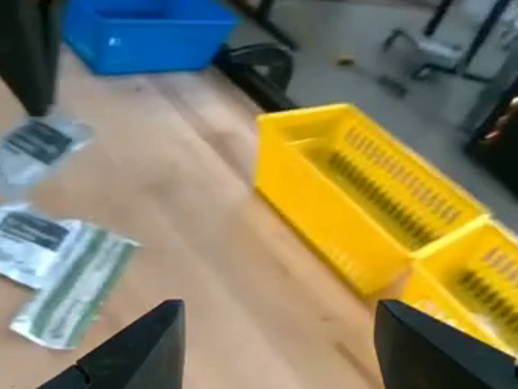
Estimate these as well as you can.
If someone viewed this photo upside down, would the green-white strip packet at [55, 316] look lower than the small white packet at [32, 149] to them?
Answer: No.
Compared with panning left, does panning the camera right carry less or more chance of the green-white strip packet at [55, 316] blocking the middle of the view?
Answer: Less.
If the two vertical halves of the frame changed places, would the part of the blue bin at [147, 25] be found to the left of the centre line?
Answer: No.
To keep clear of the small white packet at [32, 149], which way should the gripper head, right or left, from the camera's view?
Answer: Right.
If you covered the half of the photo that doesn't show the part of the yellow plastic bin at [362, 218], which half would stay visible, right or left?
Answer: Right.
